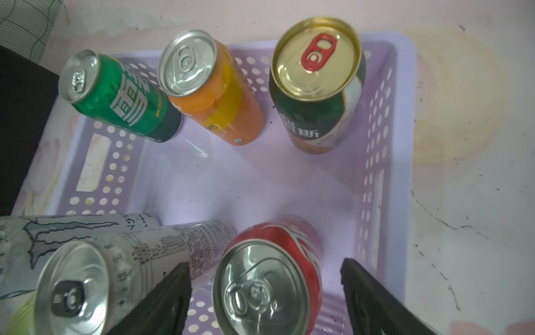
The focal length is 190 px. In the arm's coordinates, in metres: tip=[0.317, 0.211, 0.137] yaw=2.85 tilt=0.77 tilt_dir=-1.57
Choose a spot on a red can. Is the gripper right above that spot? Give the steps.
Red can: at (269, 278)
Going straight down, the gripper lands at: (267, 269)
Offset right in the picture ≈ 0.001 m
Offset up in the picture ≈ -0.004 m
Picture right, in the arm's axes = (cos(yaw), sin(yaw)) = (cos(2.85), sin(2.85)) = (-0.958, 0.287)
Picture up, in the arm's axes = (-sin(yaw), cos(yaw)) = (-0.287, -0.958)
Move = offset right × picture right + offset up × picture up = 0.001 × (-0.958, 0.287) + (-0.004) × (-0.287, -0.958) = (0.000, 0.004) m
New position = tip + move = (0.317, 0.211) + (0.000, 0.004) = (0.317, 0.215) m
Distance to move = √(0.000² + 0.004²) = 0.004 m
Lined up (within 0.02 m)? 0.004 < 0.02, so yes
